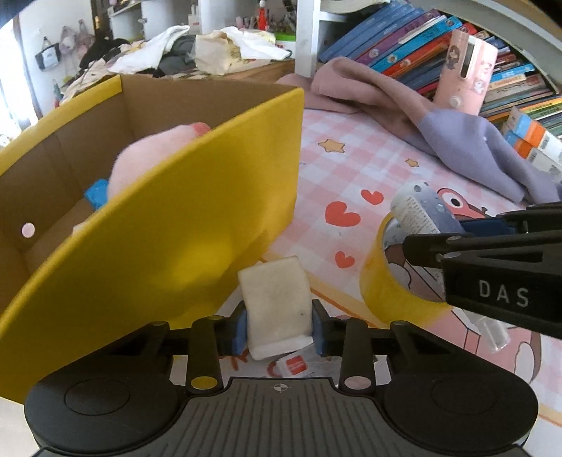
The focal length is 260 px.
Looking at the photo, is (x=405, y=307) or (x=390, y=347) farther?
(x=405, y=307)

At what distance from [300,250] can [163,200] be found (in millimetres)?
136

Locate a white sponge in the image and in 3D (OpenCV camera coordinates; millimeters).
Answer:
[278, 306], at (-2, 34, 136)

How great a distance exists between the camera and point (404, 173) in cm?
28.8

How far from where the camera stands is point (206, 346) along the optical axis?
7.7 centimetres

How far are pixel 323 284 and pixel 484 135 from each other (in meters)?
0.319

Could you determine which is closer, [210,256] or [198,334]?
[198,334]

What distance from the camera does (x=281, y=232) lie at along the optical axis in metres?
0.220

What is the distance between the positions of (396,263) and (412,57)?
428 mm

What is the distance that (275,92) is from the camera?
0.481 feet

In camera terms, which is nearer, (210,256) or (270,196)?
(210,256)

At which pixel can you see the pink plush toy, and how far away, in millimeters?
(148,155), 127 millimeters

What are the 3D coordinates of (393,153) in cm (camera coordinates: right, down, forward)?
(14.9, -11.9, 31.6)

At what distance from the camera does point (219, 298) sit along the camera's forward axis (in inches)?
6.69

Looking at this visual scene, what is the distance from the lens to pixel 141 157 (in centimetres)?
12.6

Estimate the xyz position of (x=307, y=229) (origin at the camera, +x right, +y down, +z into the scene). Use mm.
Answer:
(21, -11, 225)

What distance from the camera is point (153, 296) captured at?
0.352ft

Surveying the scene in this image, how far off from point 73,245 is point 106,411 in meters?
0.049

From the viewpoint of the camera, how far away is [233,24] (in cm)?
61.7

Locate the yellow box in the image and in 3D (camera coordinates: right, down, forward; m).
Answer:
(197,225), at (-0.039, -0.008, 0.116)
